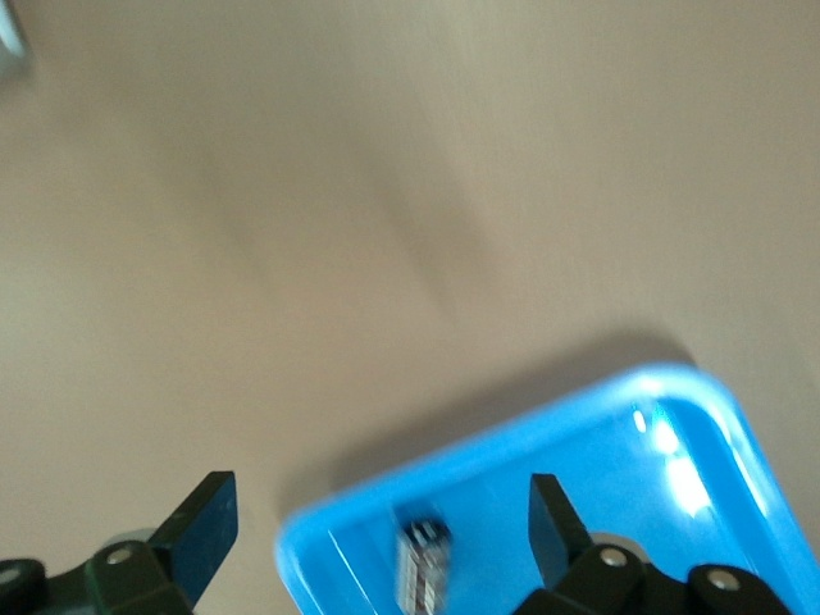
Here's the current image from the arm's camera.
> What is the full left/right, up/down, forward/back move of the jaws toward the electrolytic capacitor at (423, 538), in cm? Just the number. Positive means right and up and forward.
1.5, -7.5, 10.8
